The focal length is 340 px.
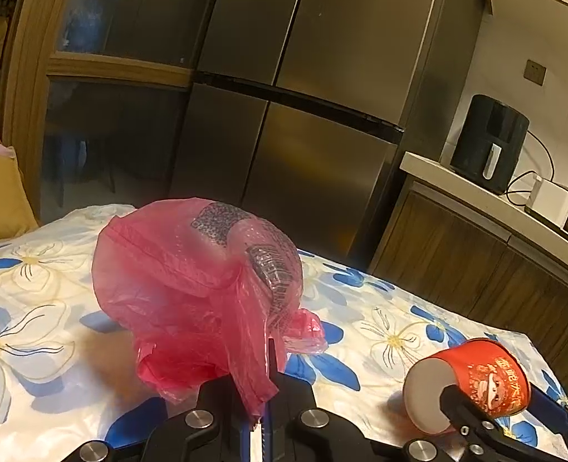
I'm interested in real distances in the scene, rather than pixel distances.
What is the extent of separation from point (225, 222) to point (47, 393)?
0.448 ft

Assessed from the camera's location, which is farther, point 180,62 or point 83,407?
point 180,62

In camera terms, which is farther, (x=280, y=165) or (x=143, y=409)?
(x=280, y=165)

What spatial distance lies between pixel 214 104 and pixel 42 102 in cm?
52.6

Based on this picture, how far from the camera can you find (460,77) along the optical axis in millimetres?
1073

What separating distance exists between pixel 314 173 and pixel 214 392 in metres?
0.806

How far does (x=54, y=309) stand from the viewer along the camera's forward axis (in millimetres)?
197

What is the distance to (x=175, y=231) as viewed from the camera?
120 mm

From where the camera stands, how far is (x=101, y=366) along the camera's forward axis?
0.564ft

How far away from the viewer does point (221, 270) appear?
110 millimetres

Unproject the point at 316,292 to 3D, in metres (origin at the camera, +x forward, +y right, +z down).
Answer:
(0.348, 0.033, 0.062)

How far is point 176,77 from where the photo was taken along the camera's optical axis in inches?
41.94

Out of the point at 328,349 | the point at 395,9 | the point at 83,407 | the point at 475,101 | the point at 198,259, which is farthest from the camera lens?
the point at 475,101

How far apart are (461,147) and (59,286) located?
1176mm

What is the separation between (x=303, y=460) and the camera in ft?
0.208

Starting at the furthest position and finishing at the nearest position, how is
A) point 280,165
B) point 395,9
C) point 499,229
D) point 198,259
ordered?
point 280,165
point 499,229
point 395,9
point 198,259

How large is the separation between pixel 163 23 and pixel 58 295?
108.8 centimetres

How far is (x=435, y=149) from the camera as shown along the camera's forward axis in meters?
1.147

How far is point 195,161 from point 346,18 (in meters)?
0.651

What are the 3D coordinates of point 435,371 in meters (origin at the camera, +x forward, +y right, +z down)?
(0.193, 0.099, 0.087)

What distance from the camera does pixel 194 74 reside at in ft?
3.541

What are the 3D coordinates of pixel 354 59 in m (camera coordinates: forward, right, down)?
(0.747, 0.174, -0.415)

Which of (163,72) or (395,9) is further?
(163,72)
